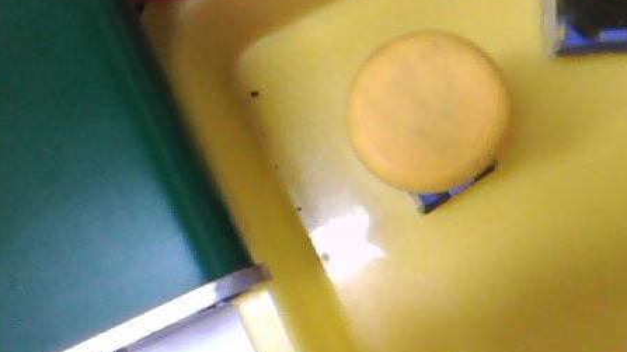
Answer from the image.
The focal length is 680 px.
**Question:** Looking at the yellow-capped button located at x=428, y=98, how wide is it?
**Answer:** 1.5 inches.

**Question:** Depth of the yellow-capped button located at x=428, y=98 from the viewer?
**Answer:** 6.4 inches.

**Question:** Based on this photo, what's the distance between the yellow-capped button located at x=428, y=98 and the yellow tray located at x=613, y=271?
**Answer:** 4.1 inches.

